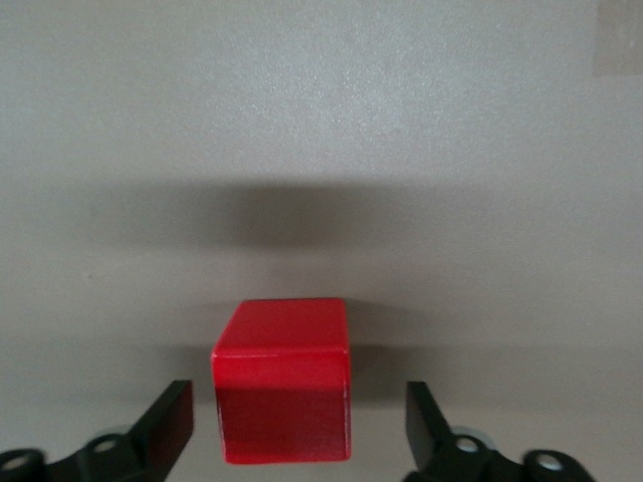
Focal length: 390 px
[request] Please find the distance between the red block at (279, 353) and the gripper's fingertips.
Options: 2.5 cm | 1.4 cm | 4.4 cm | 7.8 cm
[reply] 4.4 cm
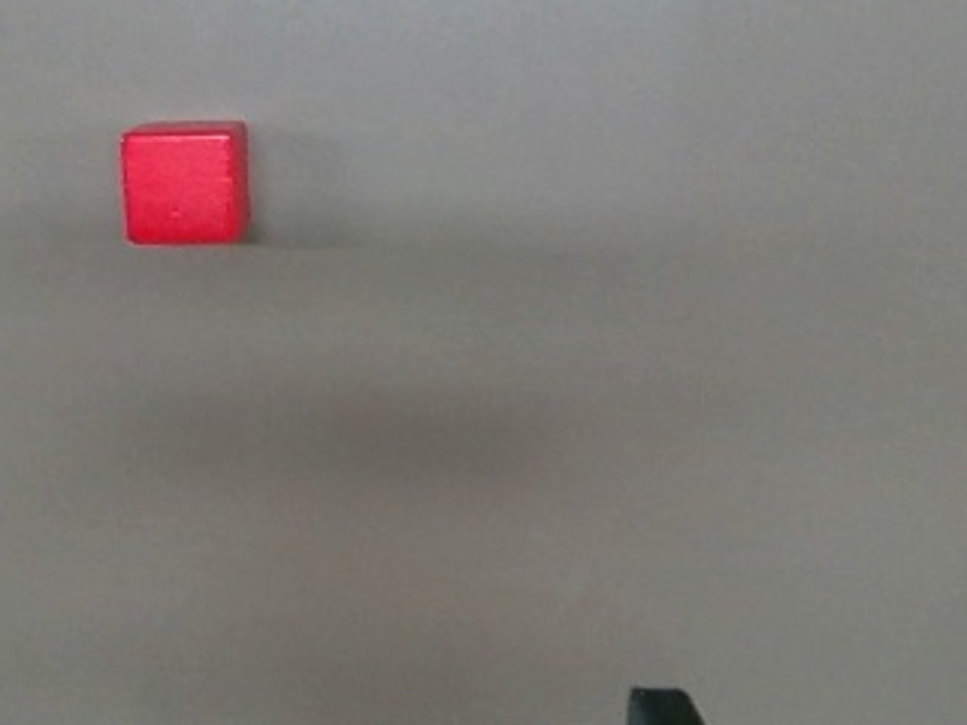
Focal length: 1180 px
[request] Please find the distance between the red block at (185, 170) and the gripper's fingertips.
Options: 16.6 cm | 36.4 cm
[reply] 36.4 cm
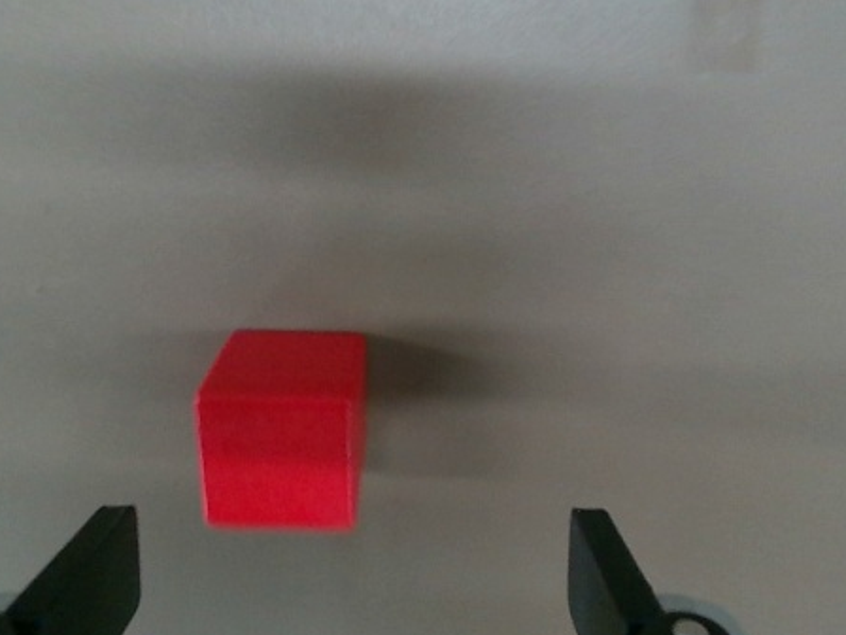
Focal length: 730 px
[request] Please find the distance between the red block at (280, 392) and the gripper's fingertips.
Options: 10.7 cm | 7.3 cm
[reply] 7.3 cm
